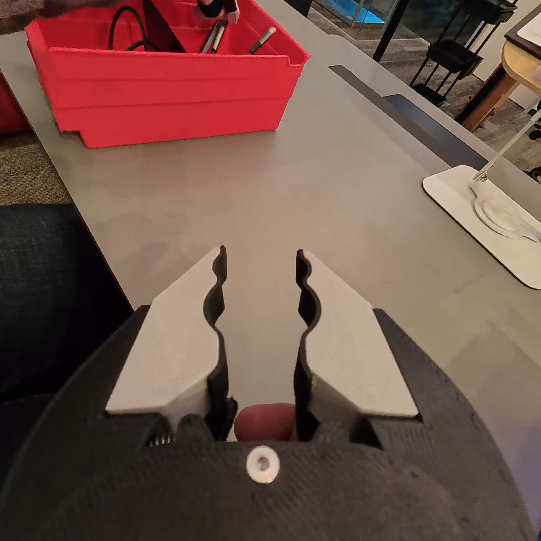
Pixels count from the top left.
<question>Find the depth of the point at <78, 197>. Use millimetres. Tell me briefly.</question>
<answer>The estimated depth of the point at <78, 197> from the camera is 275 millimetres.</answer>
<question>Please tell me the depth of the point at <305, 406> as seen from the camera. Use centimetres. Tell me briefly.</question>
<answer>The distance between the lens and the point at <305, 406> is 7.8 centimetres.</answer>
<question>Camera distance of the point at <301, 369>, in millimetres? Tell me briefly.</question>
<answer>Along the camera's viewing axis, the point at <301, 369> is 74 millimetres out.</answer>
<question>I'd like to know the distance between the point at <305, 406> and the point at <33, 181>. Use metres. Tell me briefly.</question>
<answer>The distance of the point at <305, 406> from the point at <33, 181> is about 1.444 metres.</answer>
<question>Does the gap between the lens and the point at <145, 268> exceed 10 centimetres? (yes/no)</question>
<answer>yes</answer>
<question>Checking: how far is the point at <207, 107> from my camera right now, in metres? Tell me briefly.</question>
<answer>Relative to the camera, the point at <207, 107> sits at a depth of 0.337 metres.</answer>
